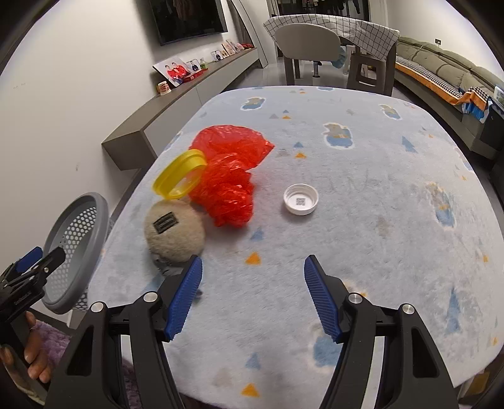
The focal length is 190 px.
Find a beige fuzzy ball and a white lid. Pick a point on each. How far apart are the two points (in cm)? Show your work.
Beige fuzzy ball: at (174, 230), depth: about 18.0 cm
White lid: at (300, 198), depth: about 23.1 cm
Gap across the image: about 14.0 cm
Depth gap = 23.1 - 18.0 = 5.1 cm
Total distance = sqrt(gap across the image^2 + depth gap^2) = sqrt(14.0^2 + 5.1^2) = 14.9 cm
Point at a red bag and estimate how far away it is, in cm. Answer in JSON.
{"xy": [233, 149], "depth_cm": 21.4}
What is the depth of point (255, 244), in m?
0.205
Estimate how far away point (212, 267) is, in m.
0.197
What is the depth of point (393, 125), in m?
0.305
